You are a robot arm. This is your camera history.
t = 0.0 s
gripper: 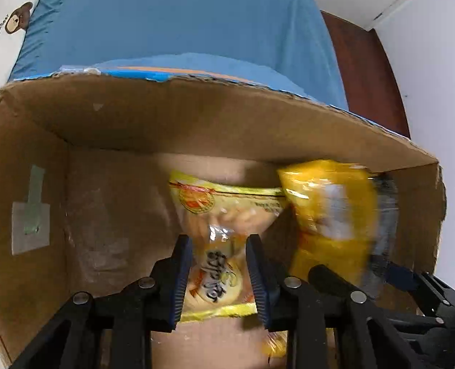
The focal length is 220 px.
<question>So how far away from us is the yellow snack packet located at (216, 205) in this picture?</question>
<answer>15.6 centimetres</answer>
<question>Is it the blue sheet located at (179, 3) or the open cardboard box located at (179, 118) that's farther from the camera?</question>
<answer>the blue sheet</answer>
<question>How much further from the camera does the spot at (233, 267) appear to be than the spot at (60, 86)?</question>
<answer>7.7 centimetres</answer>
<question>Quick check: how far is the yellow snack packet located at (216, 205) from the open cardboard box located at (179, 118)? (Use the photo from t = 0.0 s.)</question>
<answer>6.8 centimetres</answer>
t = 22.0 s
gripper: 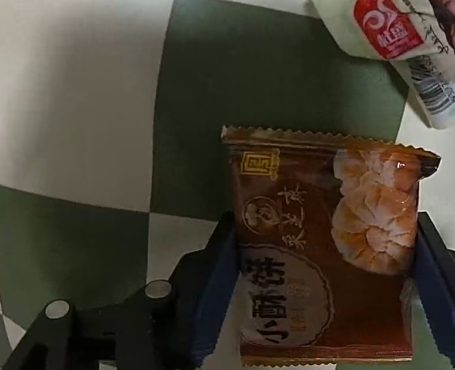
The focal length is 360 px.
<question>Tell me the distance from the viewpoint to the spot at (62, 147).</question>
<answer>11.7 centimetres</answer>
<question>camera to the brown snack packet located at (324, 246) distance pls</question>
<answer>10.0 centimetres</answer>
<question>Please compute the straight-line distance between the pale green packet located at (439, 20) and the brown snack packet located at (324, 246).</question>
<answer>7.2 centimetres</answer>
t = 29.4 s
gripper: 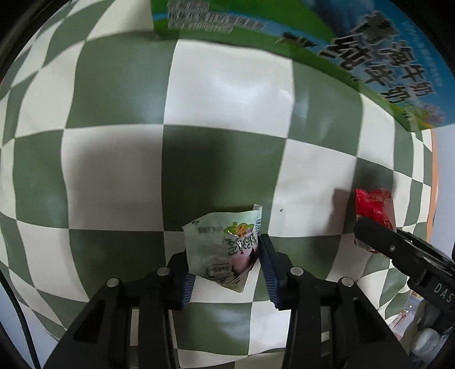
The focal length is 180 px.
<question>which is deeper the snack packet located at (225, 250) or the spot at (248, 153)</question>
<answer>the spot at (248, 153)</answer>
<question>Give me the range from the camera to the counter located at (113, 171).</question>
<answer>9.8 centimetres</answer>
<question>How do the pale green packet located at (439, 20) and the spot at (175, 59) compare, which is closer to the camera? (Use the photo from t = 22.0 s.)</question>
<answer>the pale green packet located at (439, 20)</answer>
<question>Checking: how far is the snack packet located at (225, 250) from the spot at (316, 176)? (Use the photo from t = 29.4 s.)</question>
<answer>9.0 centimetres</answer>
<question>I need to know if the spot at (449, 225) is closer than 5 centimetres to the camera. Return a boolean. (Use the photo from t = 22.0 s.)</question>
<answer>false</answer>
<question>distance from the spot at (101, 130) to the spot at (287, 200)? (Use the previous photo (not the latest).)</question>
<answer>6.4 centimetres</answer>
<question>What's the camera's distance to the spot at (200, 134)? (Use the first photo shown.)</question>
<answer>13.5 centimetres</answer>
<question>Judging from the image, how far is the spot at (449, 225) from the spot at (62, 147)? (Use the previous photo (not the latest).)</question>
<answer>14.0 centimetres</answer>
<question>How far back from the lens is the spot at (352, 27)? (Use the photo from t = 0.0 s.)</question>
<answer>134.5 centimetres</answer>
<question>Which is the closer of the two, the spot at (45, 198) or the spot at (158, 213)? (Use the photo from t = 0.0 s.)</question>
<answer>the spot at (45, 198)</answer>
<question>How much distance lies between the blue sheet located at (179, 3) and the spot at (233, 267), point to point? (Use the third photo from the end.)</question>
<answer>79.6 centimetres</answer>
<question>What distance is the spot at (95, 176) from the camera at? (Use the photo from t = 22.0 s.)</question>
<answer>11.8 centimetres</answer>
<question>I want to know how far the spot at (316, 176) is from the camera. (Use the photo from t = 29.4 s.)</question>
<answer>12.5 centimetres</answer>
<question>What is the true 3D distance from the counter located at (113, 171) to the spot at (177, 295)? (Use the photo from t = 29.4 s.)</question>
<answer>8.8 centimetres</answer>
